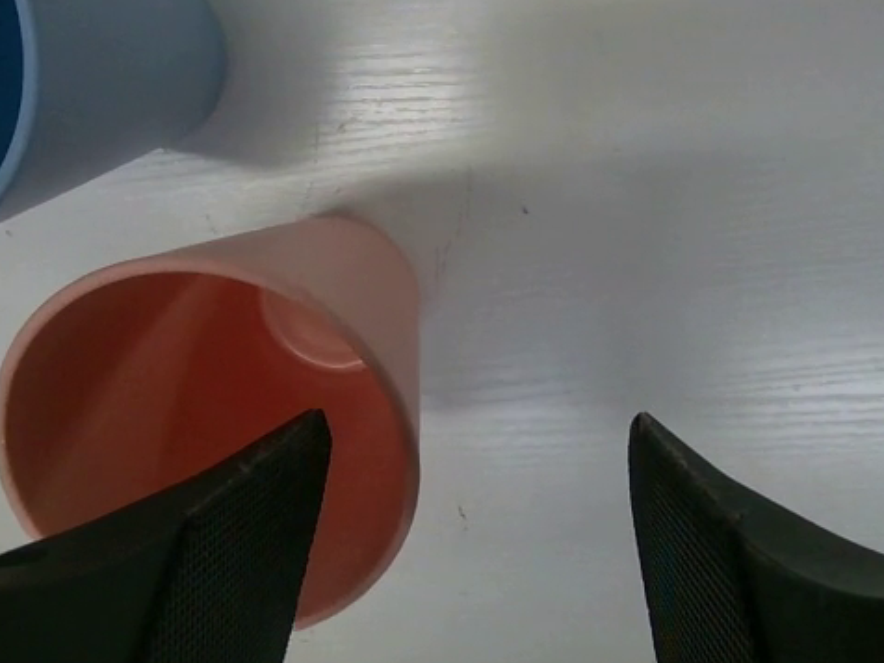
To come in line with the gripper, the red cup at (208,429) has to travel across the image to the right.
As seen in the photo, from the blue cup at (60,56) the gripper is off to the right.
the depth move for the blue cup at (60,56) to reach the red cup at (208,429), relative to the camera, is farther
